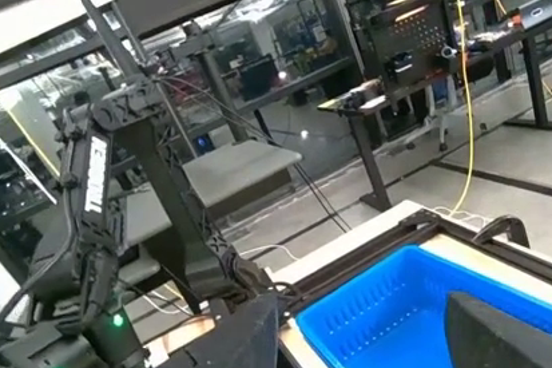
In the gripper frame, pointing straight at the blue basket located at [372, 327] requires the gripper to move down.
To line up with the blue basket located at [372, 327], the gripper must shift right.
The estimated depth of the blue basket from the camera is 35.0 cm.
